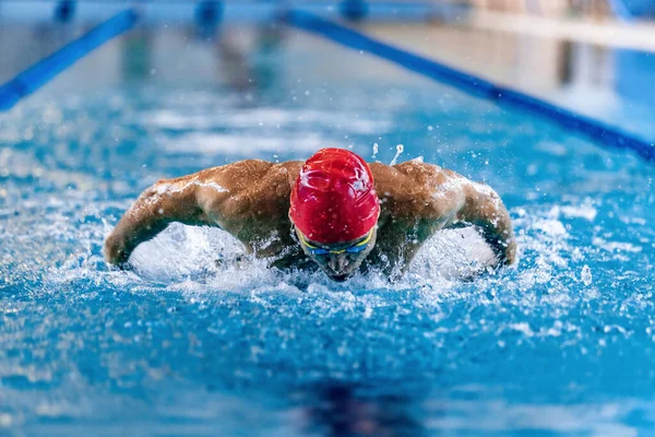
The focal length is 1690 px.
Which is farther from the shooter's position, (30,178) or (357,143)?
(357,143)

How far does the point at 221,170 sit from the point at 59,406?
138cm

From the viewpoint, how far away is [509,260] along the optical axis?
571 cm

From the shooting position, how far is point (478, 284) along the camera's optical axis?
5.53 meters

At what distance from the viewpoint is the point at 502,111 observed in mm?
12906

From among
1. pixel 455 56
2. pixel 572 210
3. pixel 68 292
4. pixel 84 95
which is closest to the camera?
pixel 68 292

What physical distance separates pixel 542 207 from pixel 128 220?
3.10m

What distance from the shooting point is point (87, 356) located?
14.9ft

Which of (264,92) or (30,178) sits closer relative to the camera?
(30,178)

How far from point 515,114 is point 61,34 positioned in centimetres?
704

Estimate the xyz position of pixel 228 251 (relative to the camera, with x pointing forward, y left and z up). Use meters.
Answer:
(5.70, 0.33, -0.11)

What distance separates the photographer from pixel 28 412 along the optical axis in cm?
394

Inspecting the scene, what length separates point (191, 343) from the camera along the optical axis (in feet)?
15.5

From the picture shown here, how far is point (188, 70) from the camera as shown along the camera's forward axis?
1939cm

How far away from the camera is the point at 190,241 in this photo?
6207 mm

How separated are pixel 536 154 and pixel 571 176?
3.94 feet

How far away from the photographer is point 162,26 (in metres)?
23.8

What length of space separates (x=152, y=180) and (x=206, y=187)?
435cm

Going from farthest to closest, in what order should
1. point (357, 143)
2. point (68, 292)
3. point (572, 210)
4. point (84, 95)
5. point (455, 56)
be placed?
point (455, 56) → point (84, 95) → point (357, 143) → point (572, 210) → point (68, 292)

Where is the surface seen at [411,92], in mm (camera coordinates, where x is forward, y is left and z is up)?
(16141, -798, 1205)

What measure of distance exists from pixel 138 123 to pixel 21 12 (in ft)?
23.1

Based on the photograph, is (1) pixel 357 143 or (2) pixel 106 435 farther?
(1) pixel 357 143

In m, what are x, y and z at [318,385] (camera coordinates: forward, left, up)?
(4.24, 0.02, -0.42)
